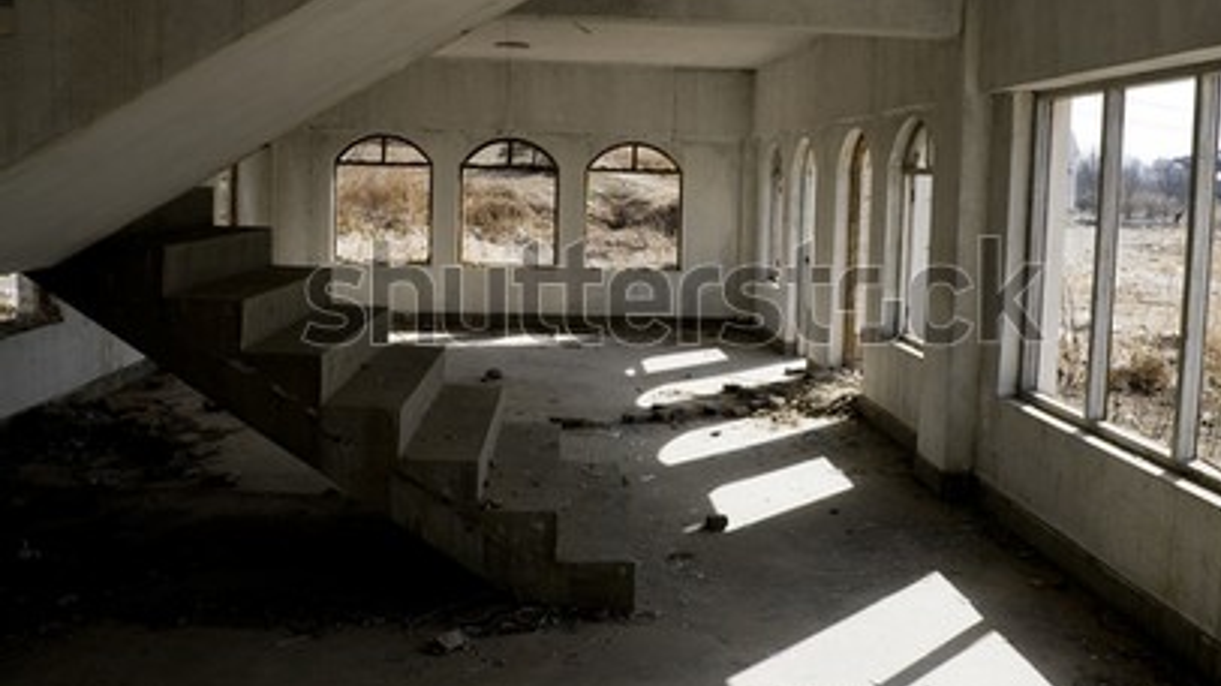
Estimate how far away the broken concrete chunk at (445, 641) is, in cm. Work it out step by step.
Edge pixels: (424, 646), (467, 638)
Physical size ≈ 19.3 cm
Apparent size = sqrt((467 - 424)^2 + (646 - 638)^2) = 44 px
Focal length ≈ 1230 px
Depth = focal length * physical size / apparent size = 1230 * 19.3 / 44 = 539.5 cm
